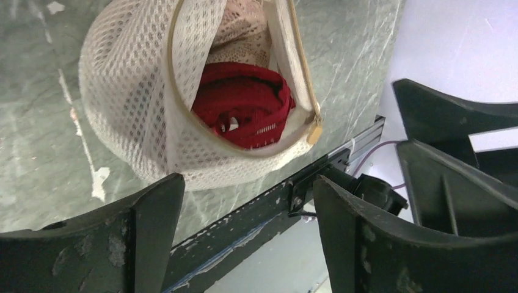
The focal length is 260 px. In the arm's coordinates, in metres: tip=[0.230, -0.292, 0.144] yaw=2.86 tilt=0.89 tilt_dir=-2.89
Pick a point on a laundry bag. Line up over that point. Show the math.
Laundry bag: at (155, 39)
Going straight down, the gripper lands at: (234, 171)
Error right in the picture ≈ -0.016 m
Error up in the picture ≈ 0.070 m
Picture right, in the arm's axes = (cos(yaw), sin(yaw)) = (cos(2.86), sin(2.86)) = (-0.961, 0.278)
Picture up, in the arm's axes = (-sin(yaw), cos(yaw)) = (-0.278, -0.961)
Move = error right * picture right + error up * picture up = -0.016 * (-0.961, 0.278) + 0.070 * (-0.278, -0.961) = (-0.004, -0.072) m
Goal = tip + move = (0.230, -0.292) + (-0.004, -0.072) = (0.226, -0.364) m
Distance to move = sqrt((-0.004)^2 + (-0.072)^2) = 0.072 m
Already lined up (within 0.02 m)? 0.072 >= 0.02, so no
